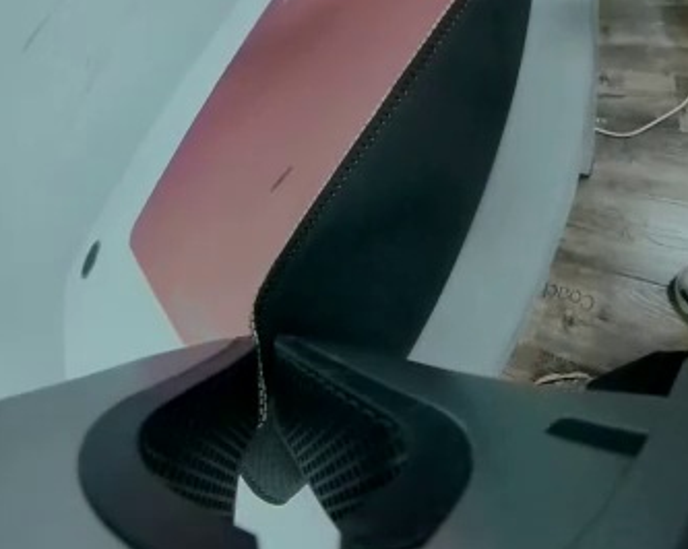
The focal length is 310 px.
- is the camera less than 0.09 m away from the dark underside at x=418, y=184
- No
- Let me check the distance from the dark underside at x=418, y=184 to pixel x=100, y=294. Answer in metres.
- 0.392 m
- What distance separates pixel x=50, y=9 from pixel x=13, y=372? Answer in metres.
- 0.868 m
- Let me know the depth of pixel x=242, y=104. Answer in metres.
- 0.256 m
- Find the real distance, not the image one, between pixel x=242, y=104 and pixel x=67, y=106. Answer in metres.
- 0.507 m
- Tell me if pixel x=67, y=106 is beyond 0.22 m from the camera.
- Yes
